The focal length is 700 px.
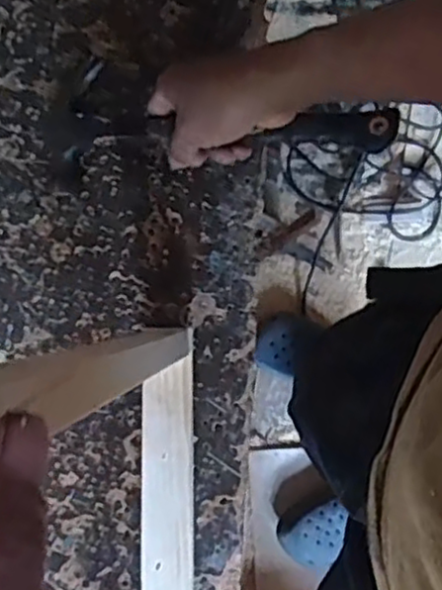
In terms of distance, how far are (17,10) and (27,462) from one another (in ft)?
1.90

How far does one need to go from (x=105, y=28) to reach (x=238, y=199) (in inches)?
7.73

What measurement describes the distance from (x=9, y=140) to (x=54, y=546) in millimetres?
338

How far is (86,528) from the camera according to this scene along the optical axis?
550 mm

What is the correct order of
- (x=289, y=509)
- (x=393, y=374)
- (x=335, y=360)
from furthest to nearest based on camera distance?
(x=289, y=509) > (x=335, y=360) > (x=393, y=374)

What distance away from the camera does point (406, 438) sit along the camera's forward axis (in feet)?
1.23

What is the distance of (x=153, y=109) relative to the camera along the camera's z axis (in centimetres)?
53.5

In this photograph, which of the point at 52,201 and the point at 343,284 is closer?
the point at 52,201

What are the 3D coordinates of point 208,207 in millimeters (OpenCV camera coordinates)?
(-11, -73, 582)

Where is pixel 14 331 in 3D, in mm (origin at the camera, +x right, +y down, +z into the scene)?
(-170, 30, 572)

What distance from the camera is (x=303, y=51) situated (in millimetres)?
423

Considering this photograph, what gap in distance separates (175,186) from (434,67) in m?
0.26

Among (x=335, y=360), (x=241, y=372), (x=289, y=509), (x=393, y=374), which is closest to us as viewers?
(x=393, y=374)

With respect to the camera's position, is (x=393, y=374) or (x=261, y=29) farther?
(x=261, y=29)

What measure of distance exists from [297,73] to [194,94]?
84mm

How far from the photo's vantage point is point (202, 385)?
0.56 m

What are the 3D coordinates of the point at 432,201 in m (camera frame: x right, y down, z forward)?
(0.416, -0.184, 1.370)

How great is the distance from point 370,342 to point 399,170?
34.22 inches

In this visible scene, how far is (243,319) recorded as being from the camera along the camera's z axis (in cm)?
56.8

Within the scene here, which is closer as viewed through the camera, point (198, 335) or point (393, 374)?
point (393, 374)

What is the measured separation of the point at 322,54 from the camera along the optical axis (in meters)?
0.41

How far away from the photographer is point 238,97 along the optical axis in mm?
462

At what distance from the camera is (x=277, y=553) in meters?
1.25
